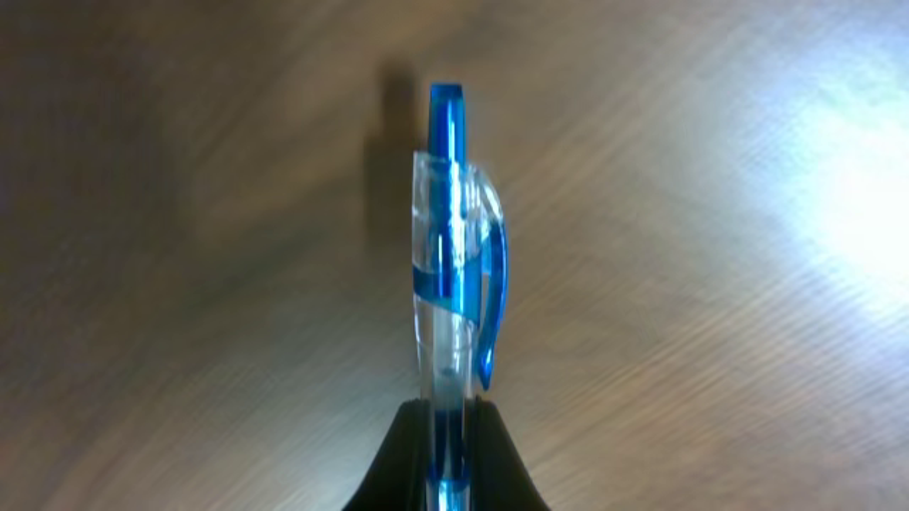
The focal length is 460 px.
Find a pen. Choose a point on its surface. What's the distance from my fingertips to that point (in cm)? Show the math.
Where the fingertips would meet: pixel (449, 423), depth ≈ 9.5 cm
Pen: pixel (459, 254), depth ≈ 8.2 cm
Ahead = object depth - fingertip depth = 8.2 - 9.5 = -1.3 cm
Right of the fingertips ≈ 0.2 cm
Down from the fingertips ≈ -3.5 cm
Distance = √(ahead² + right² + down²) = √((-1.3)² + 0.2² + (-3.5)²) = 3.7 cm
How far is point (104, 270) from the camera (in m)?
0.105
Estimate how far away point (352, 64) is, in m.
0.082
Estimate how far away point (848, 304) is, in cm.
9.1
